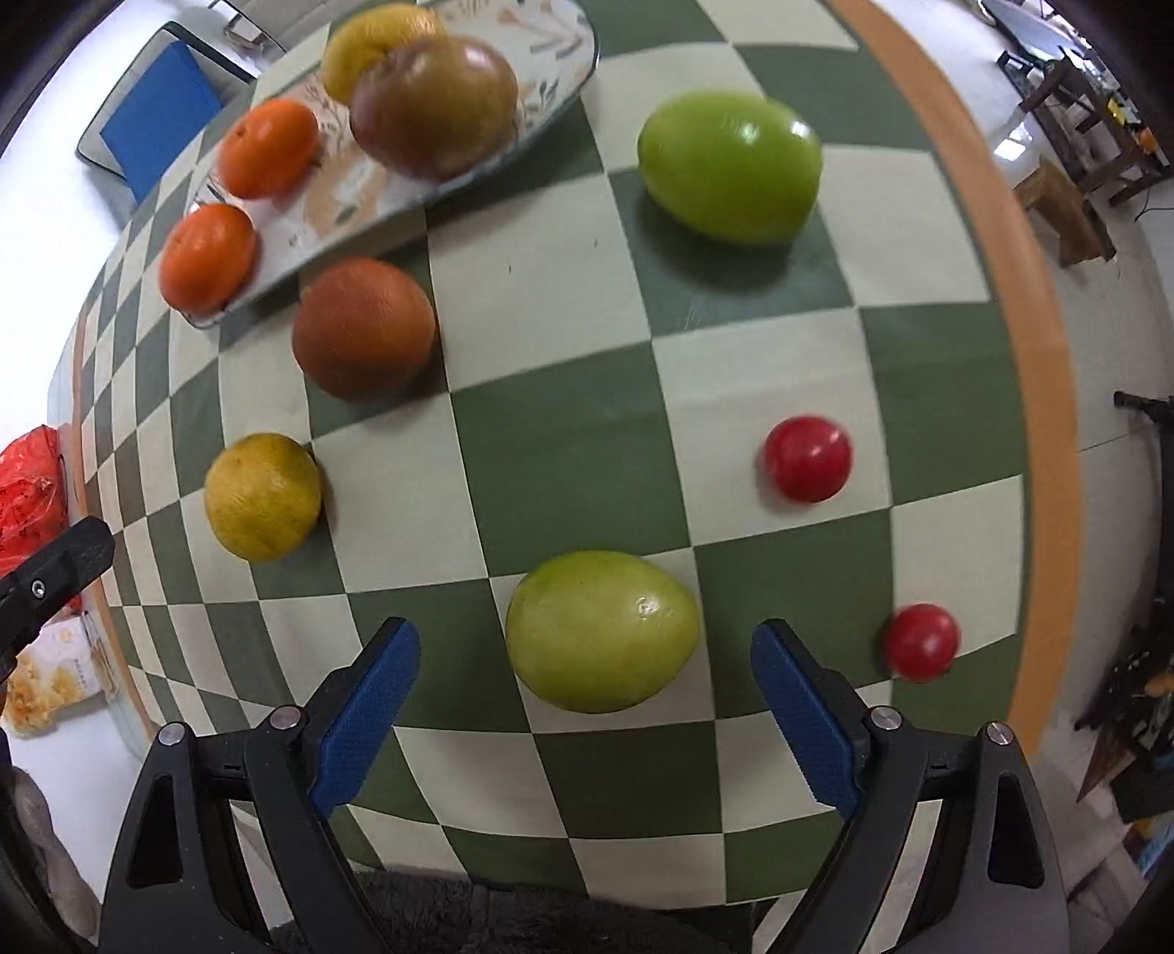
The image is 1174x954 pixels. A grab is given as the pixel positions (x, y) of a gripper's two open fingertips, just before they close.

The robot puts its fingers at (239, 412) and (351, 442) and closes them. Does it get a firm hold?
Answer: No

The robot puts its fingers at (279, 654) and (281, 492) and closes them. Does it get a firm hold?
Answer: No

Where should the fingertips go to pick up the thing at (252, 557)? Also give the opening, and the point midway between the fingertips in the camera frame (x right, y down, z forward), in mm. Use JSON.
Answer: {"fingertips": [[271, 408], [294, 578]], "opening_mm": 77, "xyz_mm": [-134, -2, 168]}

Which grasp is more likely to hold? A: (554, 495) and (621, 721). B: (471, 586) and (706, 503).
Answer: A

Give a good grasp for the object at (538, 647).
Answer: [[497, 568], [717, 655]]

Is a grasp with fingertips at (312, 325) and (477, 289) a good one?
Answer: Yes

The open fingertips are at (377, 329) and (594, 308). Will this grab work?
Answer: No

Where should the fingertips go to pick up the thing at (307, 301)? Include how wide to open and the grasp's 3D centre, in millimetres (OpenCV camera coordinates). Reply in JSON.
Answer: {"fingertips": [[351, 429], [414, 248]], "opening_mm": 74, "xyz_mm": [-77, -60, 150]}

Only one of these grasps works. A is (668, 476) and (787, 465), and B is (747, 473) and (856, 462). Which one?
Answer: B

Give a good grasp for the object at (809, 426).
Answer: [[793, 529], [809, 384]]

